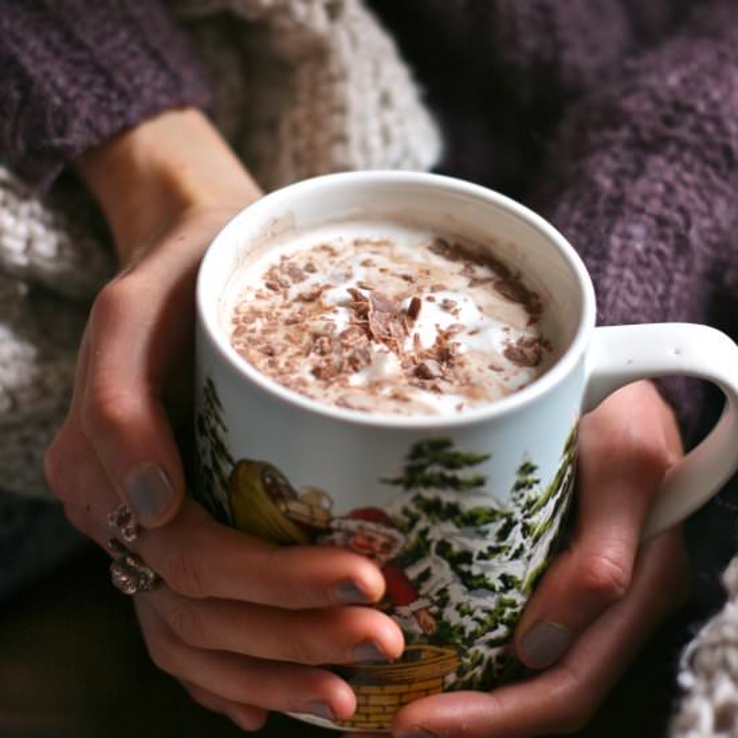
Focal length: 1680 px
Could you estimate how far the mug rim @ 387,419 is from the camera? Around 0.337 m
